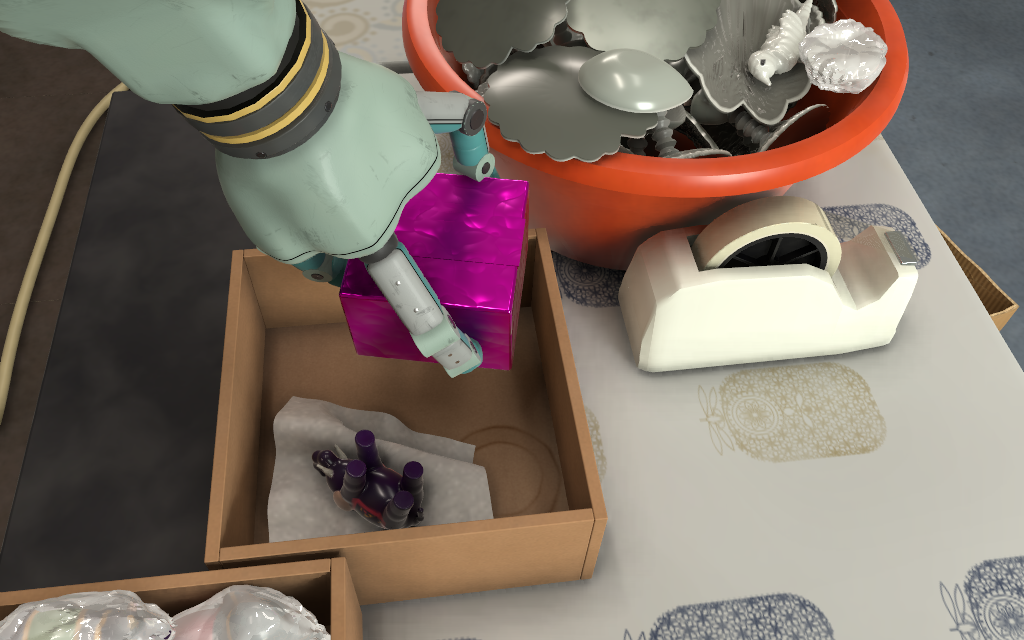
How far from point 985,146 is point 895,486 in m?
1.65

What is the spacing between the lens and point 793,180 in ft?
1.69

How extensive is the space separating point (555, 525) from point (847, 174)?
1.473 ft

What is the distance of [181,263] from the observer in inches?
25.31

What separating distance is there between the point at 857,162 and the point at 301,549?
562mm

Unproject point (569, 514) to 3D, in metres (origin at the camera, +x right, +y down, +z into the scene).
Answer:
(0.029, 0.099, 0.441)

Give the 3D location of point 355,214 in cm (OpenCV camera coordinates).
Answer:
(-6.1, -4.1, 33.8)

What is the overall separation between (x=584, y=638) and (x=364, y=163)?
0.971ft

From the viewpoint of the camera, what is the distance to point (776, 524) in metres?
0.53

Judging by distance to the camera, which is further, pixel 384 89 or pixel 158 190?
pixel 158 190

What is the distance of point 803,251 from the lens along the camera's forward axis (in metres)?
0.56

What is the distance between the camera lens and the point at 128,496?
0.53 meters

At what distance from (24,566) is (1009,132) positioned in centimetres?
207.7

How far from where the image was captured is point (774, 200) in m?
0.54

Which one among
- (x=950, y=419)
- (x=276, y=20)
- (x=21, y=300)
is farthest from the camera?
(x=21, y=300)

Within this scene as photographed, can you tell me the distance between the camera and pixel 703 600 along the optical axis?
497 mm

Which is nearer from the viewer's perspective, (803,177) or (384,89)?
(384,89)

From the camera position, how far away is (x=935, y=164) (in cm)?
185.9

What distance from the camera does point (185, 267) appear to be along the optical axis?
0.64 meters

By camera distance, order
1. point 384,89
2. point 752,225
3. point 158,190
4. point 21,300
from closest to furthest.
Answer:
point 384,89, point 752,225, point 158,190, point 21,300

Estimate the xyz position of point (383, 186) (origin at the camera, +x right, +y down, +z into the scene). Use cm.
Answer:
(-5.1, -5.3, 34.3)

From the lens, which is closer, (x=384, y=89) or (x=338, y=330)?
(x=384, y=89)

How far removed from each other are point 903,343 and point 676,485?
210mm
